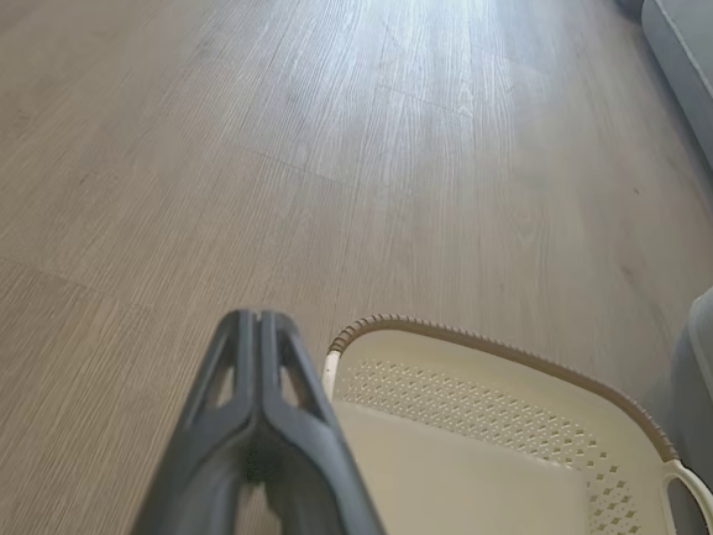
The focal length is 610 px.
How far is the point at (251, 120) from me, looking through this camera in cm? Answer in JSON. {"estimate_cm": 88.3}
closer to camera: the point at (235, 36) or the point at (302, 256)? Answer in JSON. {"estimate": "point at (302, 256)"}
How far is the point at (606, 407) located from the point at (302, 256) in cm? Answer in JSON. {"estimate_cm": 36.2}
